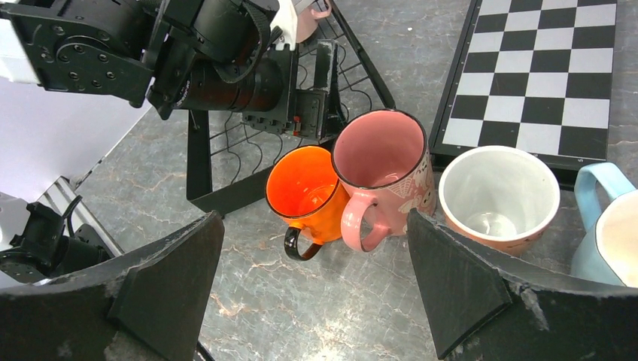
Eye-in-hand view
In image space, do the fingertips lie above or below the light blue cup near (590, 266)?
In the photo, the fingertips are above the light blue cup near (590, 266).

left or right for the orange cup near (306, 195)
Left.

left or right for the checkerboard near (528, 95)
Right.

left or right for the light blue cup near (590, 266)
Right.

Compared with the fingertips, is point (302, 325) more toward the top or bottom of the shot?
Point (302, 325) is closer to the bottom edge than the fingertips.

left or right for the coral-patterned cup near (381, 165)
Right.

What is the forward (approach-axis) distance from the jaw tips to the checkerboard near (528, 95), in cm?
About 21.1 centimeters along the axis.

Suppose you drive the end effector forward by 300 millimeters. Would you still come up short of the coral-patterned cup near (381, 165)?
No.

